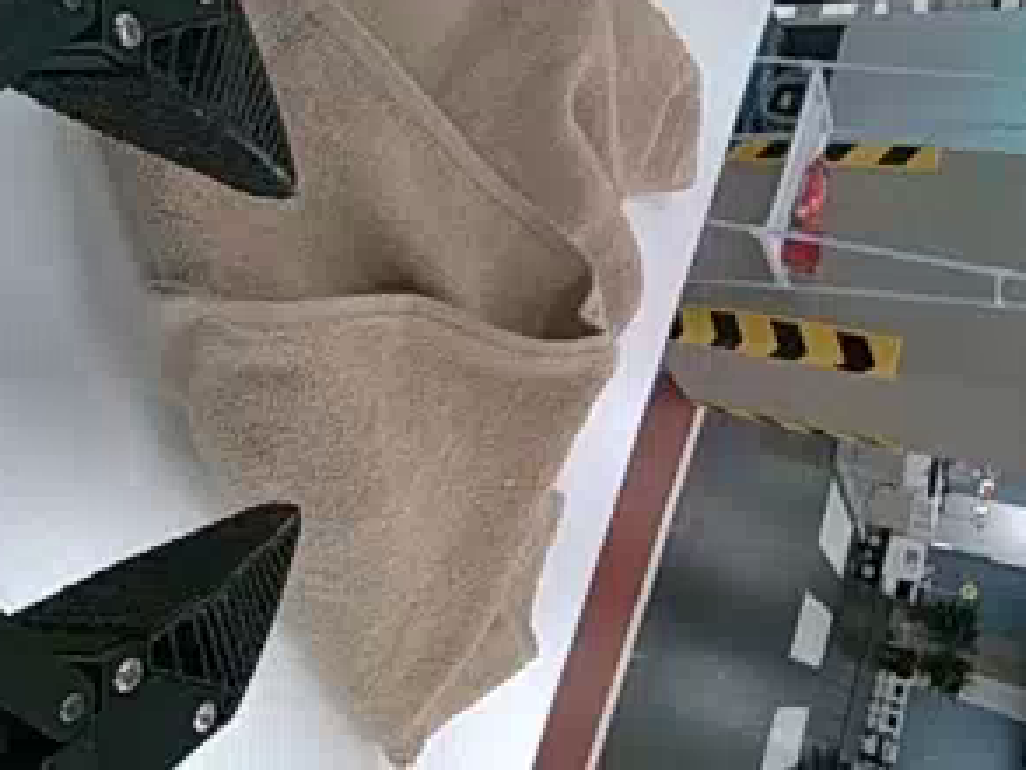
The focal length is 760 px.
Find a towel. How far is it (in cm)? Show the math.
Location: (397, 306)
Edge pixels: (138, 234), (604, 384)
Span in pixels = √((604 - 138)² + (384 - 234)²) = 490 px
Real span ≈ 19.1 cm
Depth = focal length · real span / span in pixels = 760 · 19.1 / 490 = 29.6 cm
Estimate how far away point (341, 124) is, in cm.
27.0
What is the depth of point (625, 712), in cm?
311.2
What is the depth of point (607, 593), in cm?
271.6
